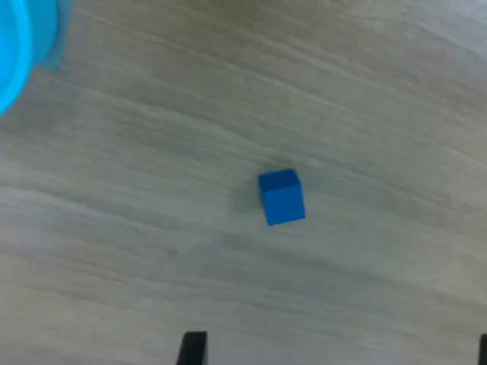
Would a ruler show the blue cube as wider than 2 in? no
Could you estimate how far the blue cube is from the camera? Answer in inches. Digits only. 11.6
